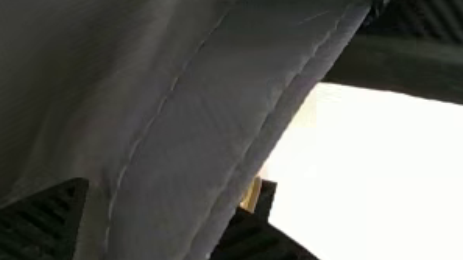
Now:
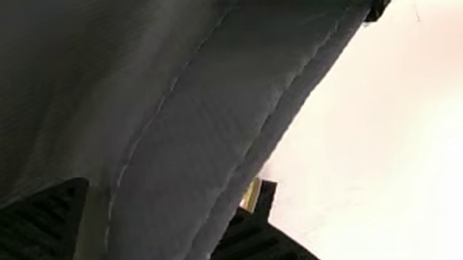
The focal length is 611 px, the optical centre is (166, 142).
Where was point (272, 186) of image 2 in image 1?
[272, 186]
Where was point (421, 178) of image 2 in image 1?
[421, 177]
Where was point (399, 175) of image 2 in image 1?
[399, 174]
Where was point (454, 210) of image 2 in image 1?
[453, 210]
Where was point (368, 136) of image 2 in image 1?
[368, 135]
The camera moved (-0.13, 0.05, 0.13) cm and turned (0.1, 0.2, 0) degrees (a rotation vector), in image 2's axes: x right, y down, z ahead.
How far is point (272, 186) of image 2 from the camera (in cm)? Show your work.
In image 1: (272, 186)
Lens distortion: small
With the camera's turn undone = (272, 186) rotated by (-0.1, -0.2, 0) degrees = (270, 187)
Parallax in x = 270 - 272 = -2 px, too small to triangulate
Estimated depth ~ 36.0 cm
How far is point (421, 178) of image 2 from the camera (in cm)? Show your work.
In image 1: (421, 177)
Lens distortion: small
With the camera's turn undone = (421, 177) rotated by (-0.1, -0.2, 0) degrees = (419, 178)
Parallax in x = 419 - 421 = -2 px, too small to triangulate
Estimated depth ~ 42.1 cm
